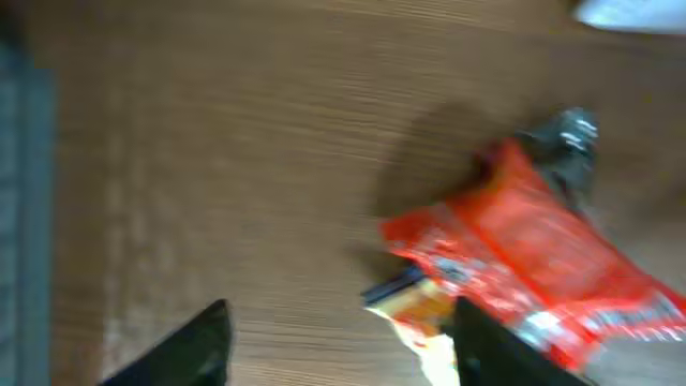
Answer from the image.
The spot at (x=664, y=183) is how far from the camera? No need to be exact. Write numbers in words.
Answer: twenty-six centimetres
what depth is the spot at (x=301, y=212) at
No need to be exact. Write numbers in words.
Answer: twenty-seven centimetres
what is distance of the spot at (x=456, y=57) to the camera
No need to be exact. Write numbers in words.
Answer: twenty-six centimetres
Does the spot at (x=121, y=122) fall at a range of less than 10 centimetres from the camera? Yes or no?
Answer: no
the camera and the spot at (x=238, y=89) more than 57 centimetres apart? Yes or no?
Answer: no
Looking at this photo, what's the depth of the spot at (x=608, y=70)? No need to be exact. Write numbers in words.
Answer: twenty-five centimetres
